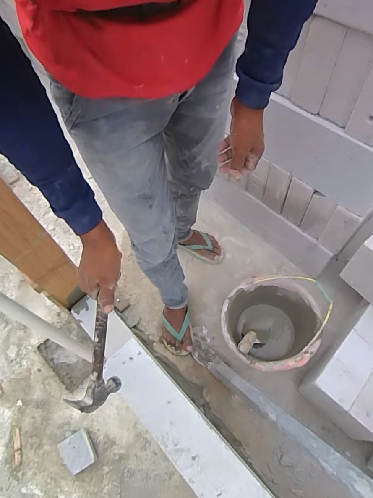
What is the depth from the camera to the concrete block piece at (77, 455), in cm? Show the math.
Opposite edges: (62, 462), (92, 443)
Real span parallel to the image plane ≈ 10.7 cm
Apparent span = sqrt((92 - 62)^2 + (462 - 443)^2) = 36 px
Focal length ≈ 310 px
Distance = focal length * real span / apparent span = 310 * 10.7 / 36 = 92.1 cm
